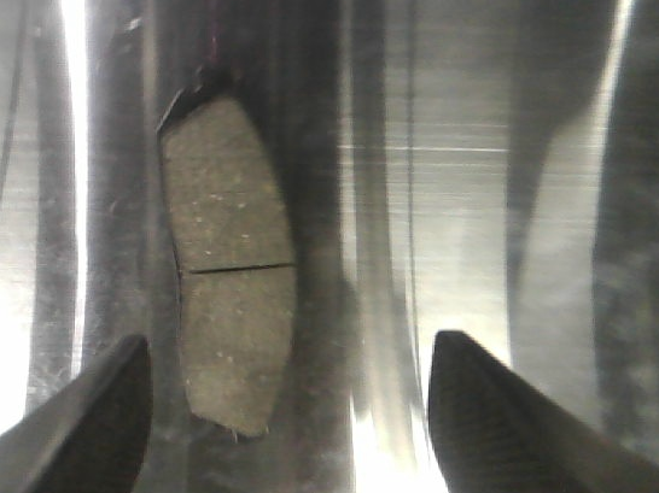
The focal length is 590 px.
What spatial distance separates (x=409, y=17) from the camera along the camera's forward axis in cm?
17.5

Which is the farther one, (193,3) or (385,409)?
(385,409)

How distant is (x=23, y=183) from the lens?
0.167 metres

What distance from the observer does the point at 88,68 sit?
0.532 feet

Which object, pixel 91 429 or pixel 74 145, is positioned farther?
pixel 74 145

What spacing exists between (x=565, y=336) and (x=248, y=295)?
0.110 metres

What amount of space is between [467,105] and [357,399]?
102 millimetres

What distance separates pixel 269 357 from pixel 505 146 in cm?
9.9

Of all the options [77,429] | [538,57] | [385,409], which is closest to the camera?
[77,429]

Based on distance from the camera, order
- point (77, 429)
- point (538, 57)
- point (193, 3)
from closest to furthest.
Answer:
point (77, 429)
point (193, 3)
point (538, 57)

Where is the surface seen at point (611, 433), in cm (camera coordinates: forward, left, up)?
(22.4, -10.0, -6.6)

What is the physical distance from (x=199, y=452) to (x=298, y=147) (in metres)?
0.105

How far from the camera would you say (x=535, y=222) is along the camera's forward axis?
0.198 metres

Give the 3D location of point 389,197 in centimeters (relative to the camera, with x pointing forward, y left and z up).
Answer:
(18.8, -1.9, 1.6)

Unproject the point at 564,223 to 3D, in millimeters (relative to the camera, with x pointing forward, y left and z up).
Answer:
(200, -76, 8)

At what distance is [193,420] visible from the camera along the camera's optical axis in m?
0.193

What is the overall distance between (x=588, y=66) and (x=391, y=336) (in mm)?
105

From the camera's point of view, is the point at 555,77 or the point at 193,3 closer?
the point at 193,3

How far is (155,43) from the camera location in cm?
16.4

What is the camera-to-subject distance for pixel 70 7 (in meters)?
0.157

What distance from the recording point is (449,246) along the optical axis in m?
0.195

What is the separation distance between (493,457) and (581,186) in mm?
129

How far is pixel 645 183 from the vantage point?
0.203 m
